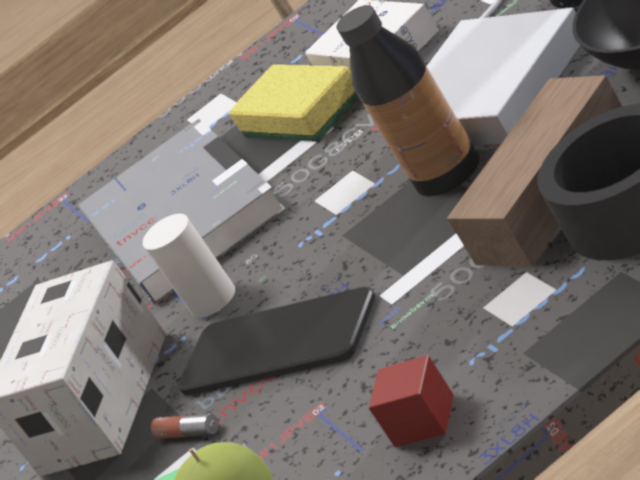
Checking: how far is the sponge @ column 295, row 103 from the cylinder @ column 189, row 265?
(A) 0.3 ft
(B) 0.7 ft
Answer: B
So how much further back is the sponge @ column 295, row 103 than the block @ column 509, row 181, then?
(A) 0.9 ft
(B) 1.6 ft
Answer: A
Depth estimate for the spot at pixel column 12, row 237, please.
(A) 6.0 ft
(B) 9.8 ft
Answer: A
What is the Euclidean distance between the cube @ column 411, row 401 and the spot at pixel column 217, row 268?
(A) 1.9 ft
(B) 0.5 ft
(C) 1.0 ft
(D) 0.3 ft
Answer: C
What's the z-distance of the cube @ column 411, row 401 from the camera?
(A) 7.9 ft
(B) 2.3 ft
(C) 4.3 ft
(D) 14.8 ft
Answer: C
Please identify which of the spot at pixel column 567, row 154 and the spot at pixel column 239, row 45 is nearest the camera.
(A) the spot at pixel column 567, row 154
(B) the spot at pixel column 239, row 45
Answer: A
closer to camera: the spot at pixel column 48, row 359 or the spot at pixel column 132, row 105?
(A) the spot at pixel column 48, row 359
(B) the spot at pixel column 132, row 105
Answer: A
